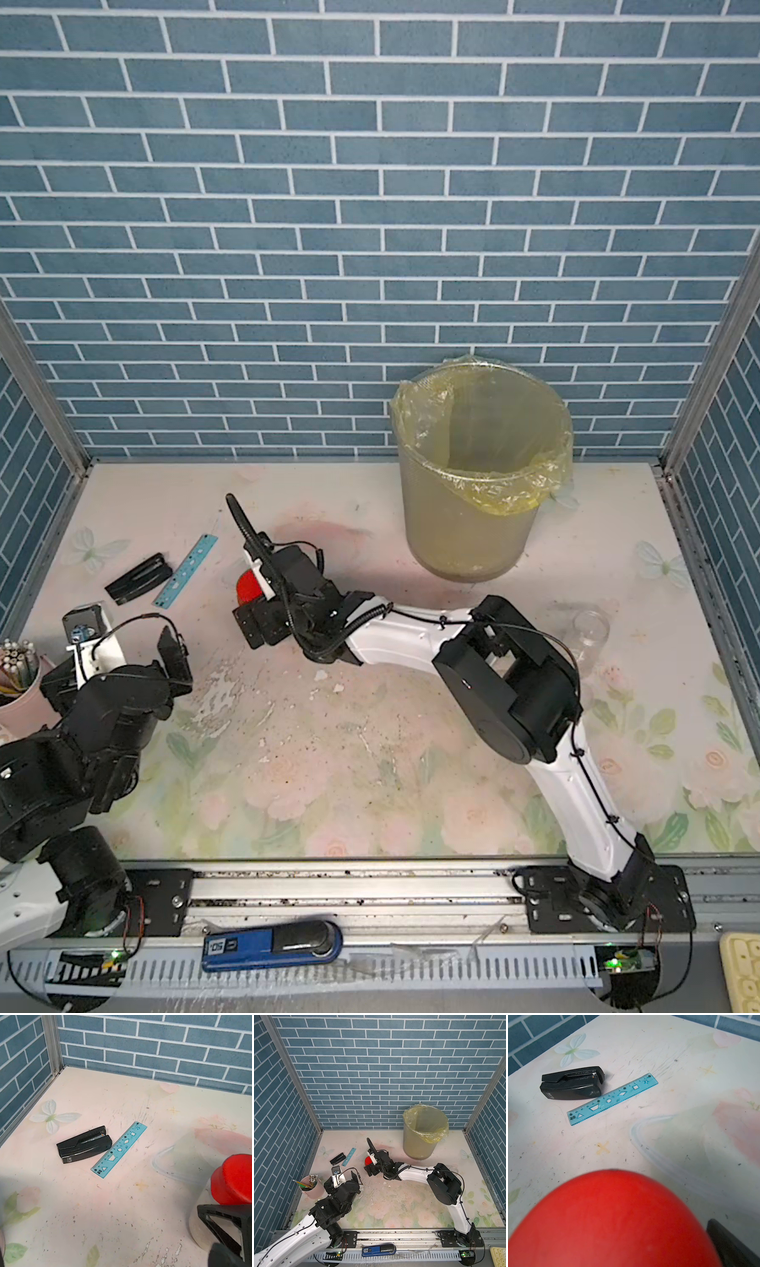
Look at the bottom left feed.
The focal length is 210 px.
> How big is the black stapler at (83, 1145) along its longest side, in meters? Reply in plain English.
The estimate for the length of the black stapler at (83, 1145) is 0.10 meters.
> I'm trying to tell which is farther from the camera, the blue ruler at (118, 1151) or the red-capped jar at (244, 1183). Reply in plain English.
From the camera's viewpoint, the farther of the blue ruler at (118, 1151) and the red-capped jar at (244, 1183) is the blue ruler.
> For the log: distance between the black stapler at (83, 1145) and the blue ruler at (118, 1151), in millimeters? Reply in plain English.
The straight-line distance between the black stapler at (83, 1145) and the blue ruler at (118, 1151) is 71 millimeters.
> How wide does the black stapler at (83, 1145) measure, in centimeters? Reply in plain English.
To grasp the black stapler at (83, 1145), the gripper must open about 4 centimeters.
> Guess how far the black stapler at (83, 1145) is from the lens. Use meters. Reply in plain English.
Seen from the camera, the black stapler at (83, 1145) lies at a depth of 0.39 meters.
